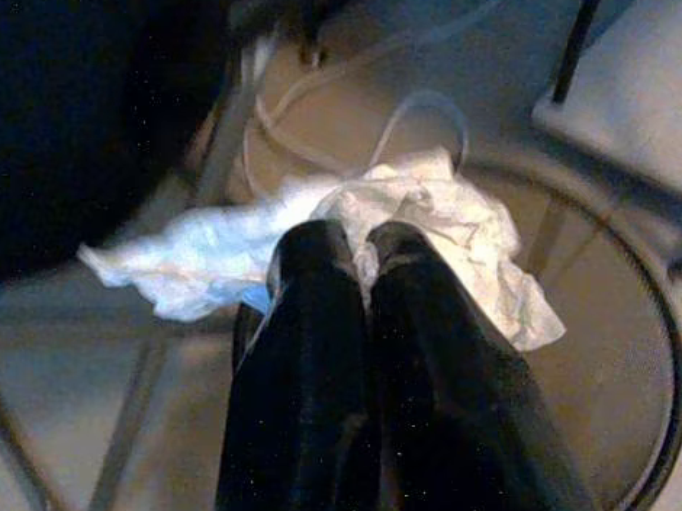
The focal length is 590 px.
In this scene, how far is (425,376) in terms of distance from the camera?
0.206ft

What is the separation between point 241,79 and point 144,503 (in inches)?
18.00

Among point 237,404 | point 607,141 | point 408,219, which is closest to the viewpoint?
point 237,404

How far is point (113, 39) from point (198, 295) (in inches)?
4.14

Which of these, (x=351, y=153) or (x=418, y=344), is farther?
(x=351, y=153)

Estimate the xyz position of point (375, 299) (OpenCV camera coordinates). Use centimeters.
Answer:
(0.4, 0.6, 7.8)

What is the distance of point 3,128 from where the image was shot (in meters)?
0.158

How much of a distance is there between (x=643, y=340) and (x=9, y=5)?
347 millimetres

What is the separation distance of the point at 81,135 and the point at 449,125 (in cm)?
64.6

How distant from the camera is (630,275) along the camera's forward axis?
357 millimetres

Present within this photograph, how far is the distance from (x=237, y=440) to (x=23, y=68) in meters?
0.140

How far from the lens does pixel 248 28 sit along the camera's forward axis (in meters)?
0.256

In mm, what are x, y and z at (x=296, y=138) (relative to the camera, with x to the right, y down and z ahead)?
(-60, -158, 785)

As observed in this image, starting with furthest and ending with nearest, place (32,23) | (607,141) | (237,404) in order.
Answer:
1. (607,141)
2. (32,23)
3. (237,404)

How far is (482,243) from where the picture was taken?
11.6 centimetres

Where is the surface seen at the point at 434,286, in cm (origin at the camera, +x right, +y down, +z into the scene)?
(1.1, 0.4, 7.1)

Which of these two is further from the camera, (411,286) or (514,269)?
(514,269)

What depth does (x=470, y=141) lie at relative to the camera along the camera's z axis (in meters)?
0.751

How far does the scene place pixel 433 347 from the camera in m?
0.064

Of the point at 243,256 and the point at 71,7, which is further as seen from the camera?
the point at 71,7

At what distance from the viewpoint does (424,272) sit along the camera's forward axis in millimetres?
74

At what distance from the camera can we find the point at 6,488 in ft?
1.962
